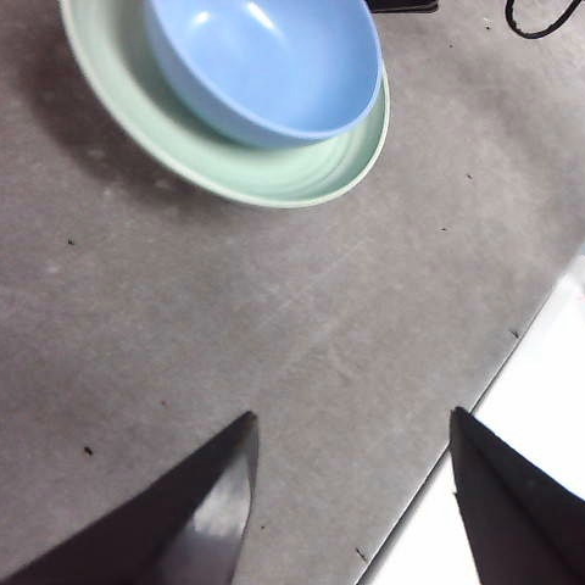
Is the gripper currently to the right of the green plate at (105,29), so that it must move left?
yes

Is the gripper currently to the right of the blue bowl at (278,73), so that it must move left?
yes

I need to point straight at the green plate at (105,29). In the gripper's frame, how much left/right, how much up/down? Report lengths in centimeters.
left 16.4 centimeters, up 10.5 centimeters

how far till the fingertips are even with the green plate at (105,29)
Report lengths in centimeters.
29.3 centimeters

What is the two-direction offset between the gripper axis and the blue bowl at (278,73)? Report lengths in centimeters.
left 5.9 centimeters, up 7.9 centimeters

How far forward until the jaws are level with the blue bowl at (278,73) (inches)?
13.2 inches

